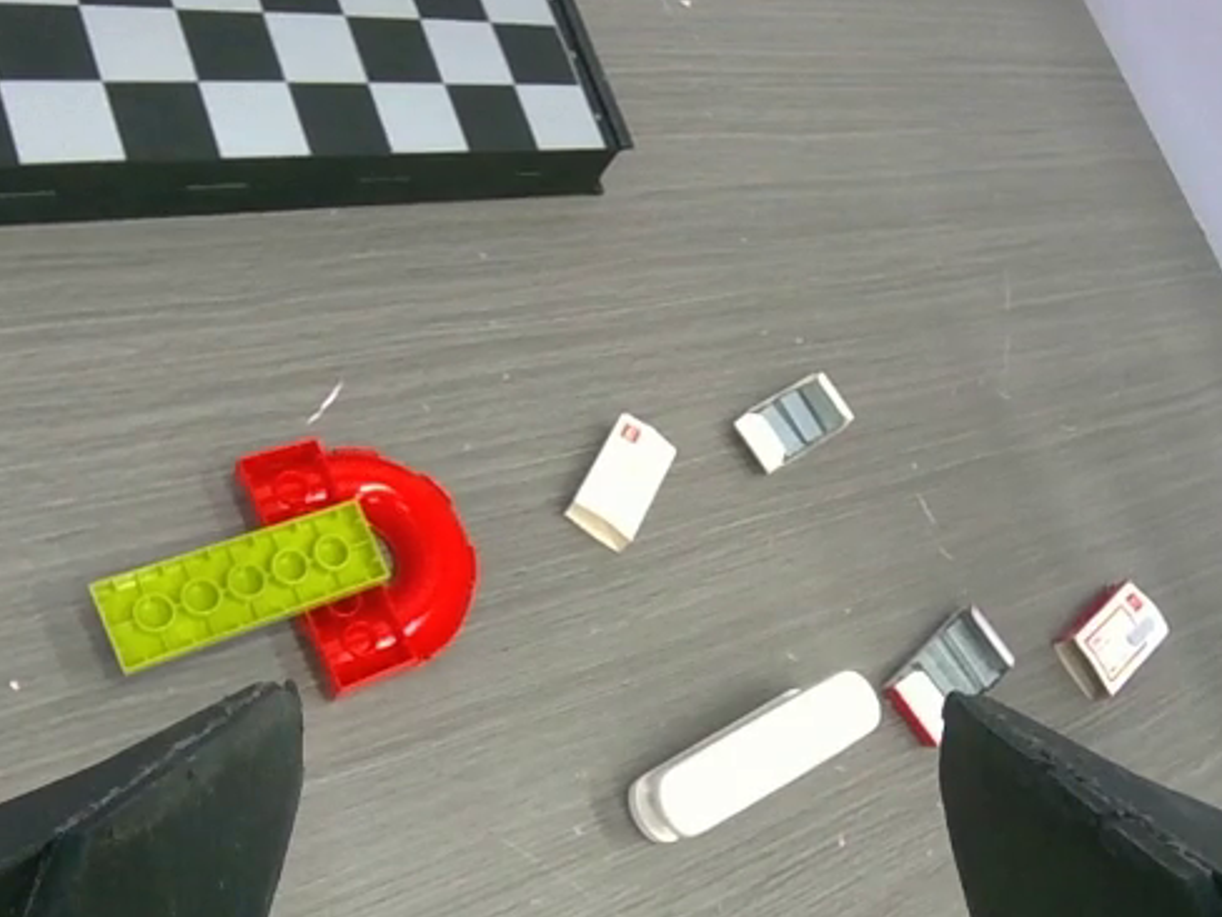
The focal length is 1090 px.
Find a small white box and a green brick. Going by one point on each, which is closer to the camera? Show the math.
Small white box: pixel (632, 464), depth ≈ 48.3 cm
Green brick: pixel (301, 564), depth ≈ 38.9 cm
Compare the depths: 38.9 < 48.3
Closer to the camera: green brick
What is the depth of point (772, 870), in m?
0.464
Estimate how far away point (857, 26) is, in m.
0.692
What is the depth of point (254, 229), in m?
0.459
